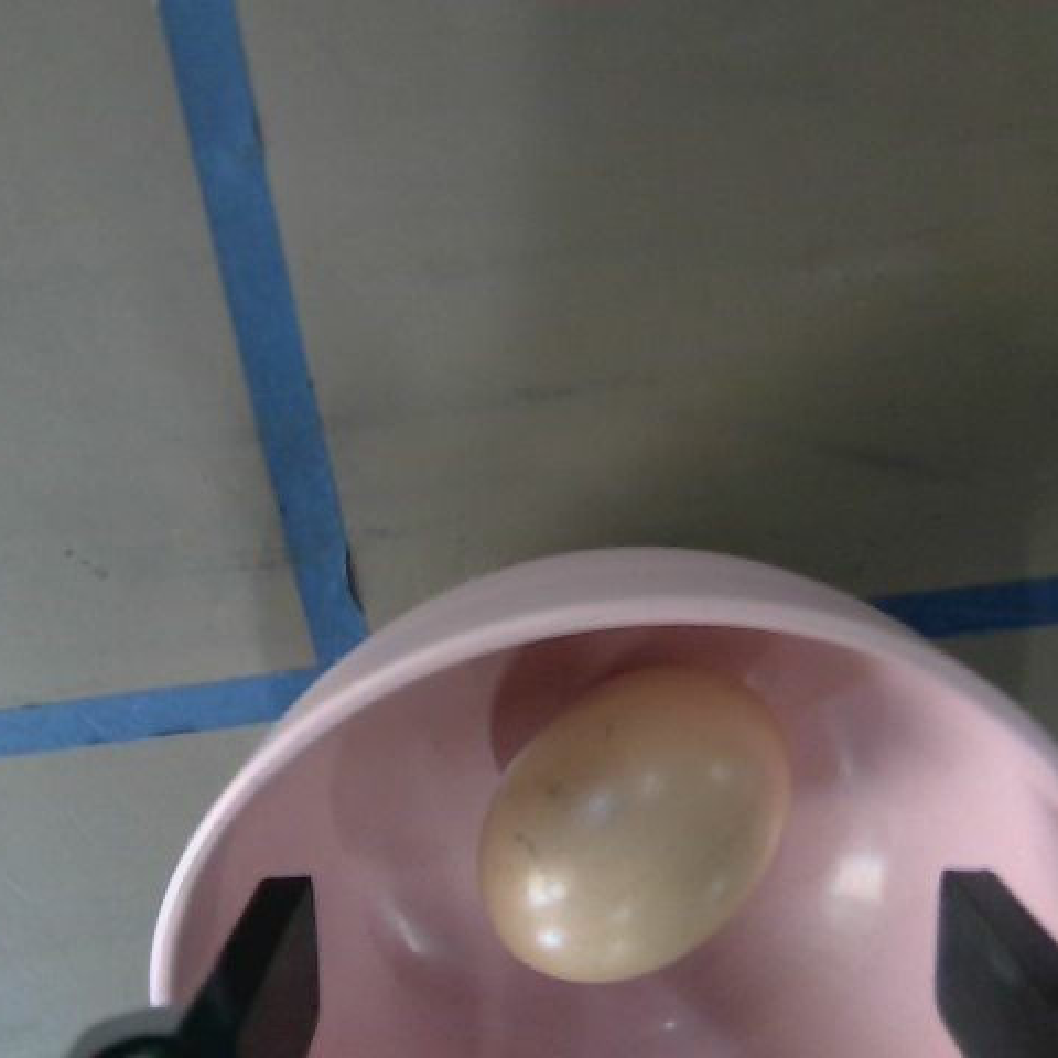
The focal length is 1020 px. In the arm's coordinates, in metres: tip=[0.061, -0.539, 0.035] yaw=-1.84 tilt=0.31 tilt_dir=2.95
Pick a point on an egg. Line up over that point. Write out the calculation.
Egg: at (635, 816)
Spot straight below the gripper: (617, 875)
Offset right in the picture ≈ 0.003 m
Offset up in the picture ≈ 0.009 m
Picture right, in the arm's axes = (cos(yaw), sin(yaw)) = (cos(-1.84), sin(-1.84)) = (-0.266, -0.964)
Picture up, in the arm's axes = (-sin(yaw), cos(yaw)) = (0.964, -0.266)
Move = offset right · picture right + offset up · picture up = 0.003 · (-0.266, -0.964) + 0.009 · (0.964, -0.266) = (0.008, -0.005) m
Goal = tip + move = (0.061, -0.539) + (0.008, -0.005) = (0.069, -0.544) m
Distance to move = √(0.008² + (-0.005)²) = 0.009 m
Lined up before the move (within 0.02 m)? 0.009 < 0.02, so yes
